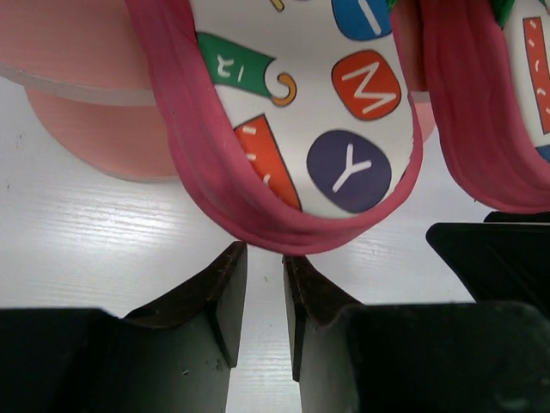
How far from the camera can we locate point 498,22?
123 mm

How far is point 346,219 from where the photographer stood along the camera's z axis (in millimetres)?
96

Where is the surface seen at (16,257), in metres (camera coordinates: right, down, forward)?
(-0.211, 0.037, 0.268)

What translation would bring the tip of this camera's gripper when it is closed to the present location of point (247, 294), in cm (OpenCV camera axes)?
(-2.3, 6.3, 16.9)

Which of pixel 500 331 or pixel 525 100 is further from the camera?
pixel 525 100

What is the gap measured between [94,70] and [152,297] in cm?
22.2

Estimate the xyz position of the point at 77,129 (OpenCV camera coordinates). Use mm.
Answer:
(-159, -65, 265)

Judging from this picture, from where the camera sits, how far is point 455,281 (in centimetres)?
38.7

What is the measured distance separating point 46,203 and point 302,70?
0.893 ft

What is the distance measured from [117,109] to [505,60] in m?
0.264

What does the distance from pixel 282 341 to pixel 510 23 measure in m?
0.291

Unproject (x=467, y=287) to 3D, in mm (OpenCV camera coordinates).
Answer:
(103, 41, 180)

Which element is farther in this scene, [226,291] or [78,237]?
[78,237]

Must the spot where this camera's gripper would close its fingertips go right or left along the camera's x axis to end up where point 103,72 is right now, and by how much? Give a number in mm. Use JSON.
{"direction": "left", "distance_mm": 56}

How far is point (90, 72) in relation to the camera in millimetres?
116

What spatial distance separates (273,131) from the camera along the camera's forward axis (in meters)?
0.092

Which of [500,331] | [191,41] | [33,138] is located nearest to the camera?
[500,331]

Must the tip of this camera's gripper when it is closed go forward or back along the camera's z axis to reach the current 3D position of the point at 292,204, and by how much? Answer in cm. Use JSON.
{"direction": "back", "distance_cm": 5.7}

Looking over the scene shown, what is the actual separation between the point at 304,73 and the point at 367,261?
291 mm

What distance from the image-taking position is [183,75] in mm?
91

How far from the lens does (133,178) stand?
286 mm

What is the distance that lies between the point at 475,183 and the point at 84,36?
165 millimetres

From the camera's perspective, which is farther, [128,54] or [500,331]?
[128,54]

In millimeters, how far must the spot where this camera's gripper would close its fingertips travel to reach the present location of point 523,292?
122

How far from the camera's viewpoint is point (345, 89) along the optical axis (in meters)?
0.099

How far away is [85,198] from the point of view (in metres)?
0.286

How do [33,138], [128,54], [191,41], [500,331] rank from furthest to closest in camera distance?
[33,138], [128,54], [191,41], [500,331]
